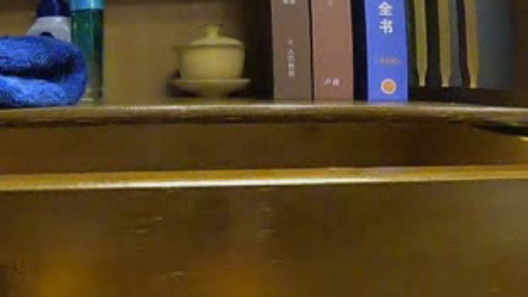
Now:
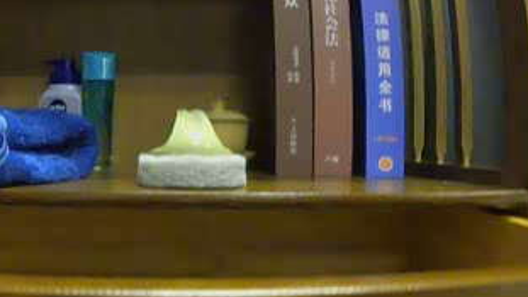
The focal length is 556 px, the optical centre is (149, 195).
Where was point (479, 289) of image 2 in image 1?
[509, 184]
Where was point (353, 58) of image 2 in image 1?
out of view
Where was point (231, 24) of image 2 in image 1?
out of view
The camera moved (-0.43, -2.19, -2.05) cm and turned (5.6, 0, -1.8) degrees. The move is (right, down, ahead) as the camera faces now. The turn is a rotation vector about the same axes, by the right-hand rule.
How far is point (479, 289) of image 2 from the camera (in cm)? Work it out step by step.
Match in image 1: (509, 184)
Lens distortion: too large to triangulate
Estimated depth ≈ 15.7 cm
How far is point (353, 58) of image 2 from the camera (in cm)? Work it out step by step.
Match in image 1: out of view, so can't triangulate
Estimated depth ≈ 49.3 cm
